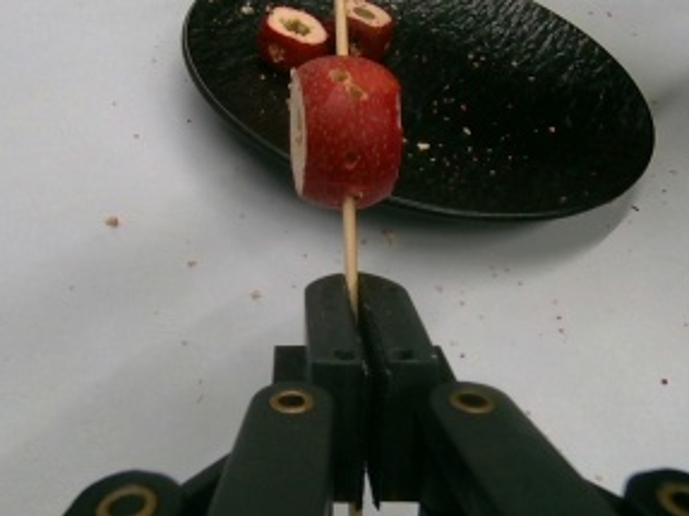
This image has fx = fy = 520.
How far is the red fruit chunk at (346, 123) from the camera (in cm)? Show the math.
Physical size ≈ 2.5 cm
Edge pixels: (346, 58), (346, 195)
Apparent size = 195 - 58 = 137 px
Depth = focal length × physical size / apparent size = 520 × 2.5 / 137 = 9.5 cm
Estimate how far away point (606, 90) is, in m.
0.244
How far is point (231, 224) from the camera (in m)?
0.185
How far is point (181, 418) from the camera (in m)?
0.139
